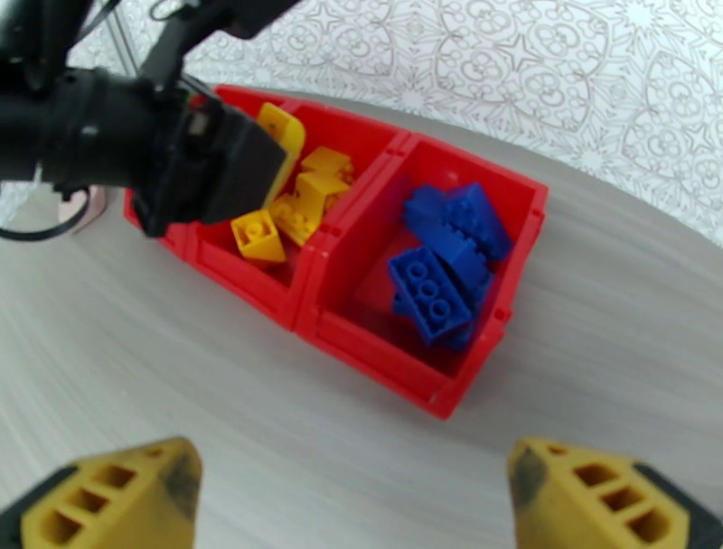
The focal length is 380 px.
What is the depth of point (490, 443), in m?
0.236
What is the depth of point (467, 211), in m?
0.273
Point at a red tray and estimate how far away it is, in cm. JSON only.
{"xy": [333, 293], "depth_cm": 26.4}
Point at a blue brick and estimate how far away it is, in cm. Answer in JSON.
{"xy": [427, 293], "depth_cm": 25.8}
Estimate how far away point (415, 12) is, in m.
0.340
